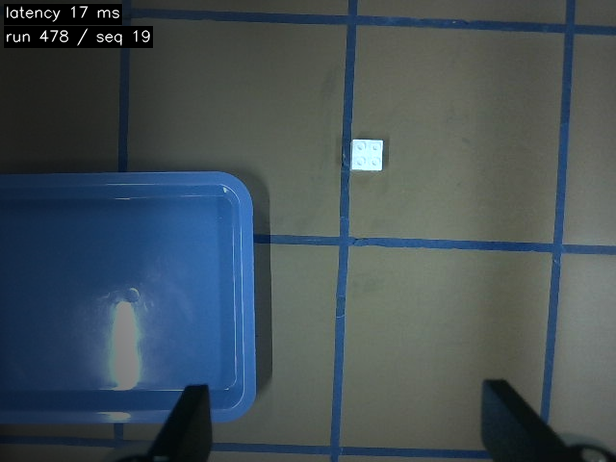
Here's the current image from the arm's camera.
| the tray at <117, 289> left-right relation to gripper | Left. |
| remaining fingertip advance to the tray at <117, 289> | 33.6 cm. |
